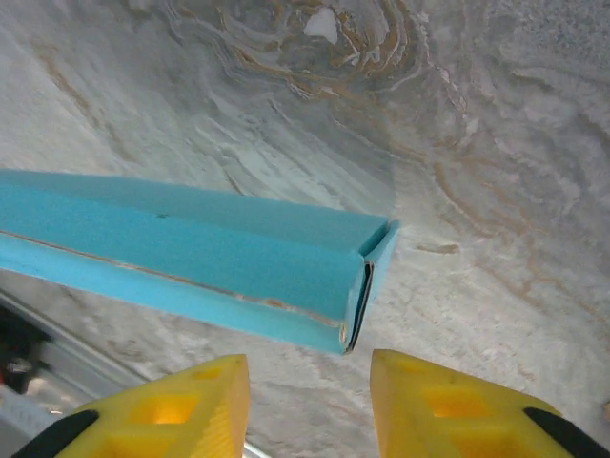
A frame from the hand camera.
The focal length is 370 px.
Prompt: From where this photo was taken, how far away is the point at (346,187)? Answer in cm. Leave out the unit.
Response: 23.1

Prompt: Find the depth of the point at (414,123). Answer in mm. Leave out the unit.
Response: 214

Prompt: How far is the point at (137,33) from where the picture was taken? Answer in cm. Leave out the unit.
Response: 25.6

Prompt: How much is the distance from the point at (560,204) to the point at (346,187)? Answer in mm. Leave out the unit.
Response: 118

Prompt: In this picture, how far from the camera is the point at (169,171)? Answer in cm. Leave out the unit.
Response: 26.7

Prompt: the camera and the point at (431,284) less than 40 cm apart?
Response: yes

